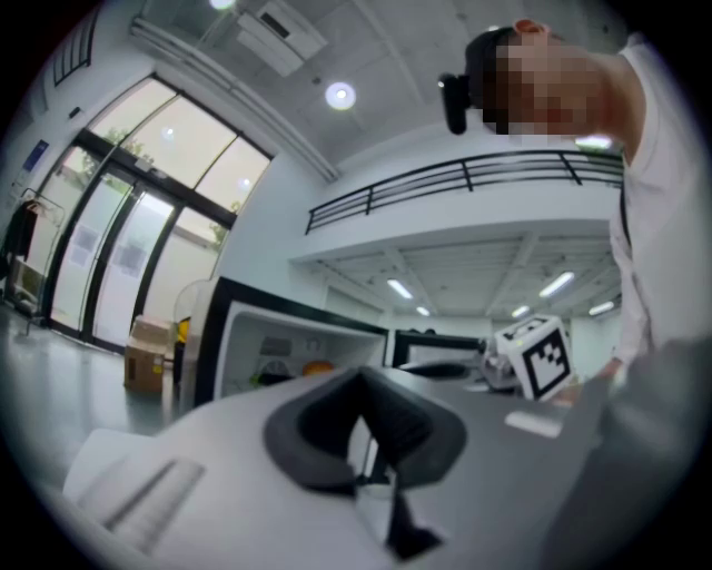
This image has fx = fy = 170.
The scene depth at the spot at pixel (272, 175) is 284 cm.
As for the spot at pixel (401, 356) and the spot at pixel (238, 178), the farther away is the spot at pixel (238, 178).
The Euclidean distance from the spot at pixel (272, 175) to the spot at pixel (234, 158) measures 84 cm.
The distance from the spot at pixel (208, 352) to the spot at pixel (238, 178) is 376 cm.
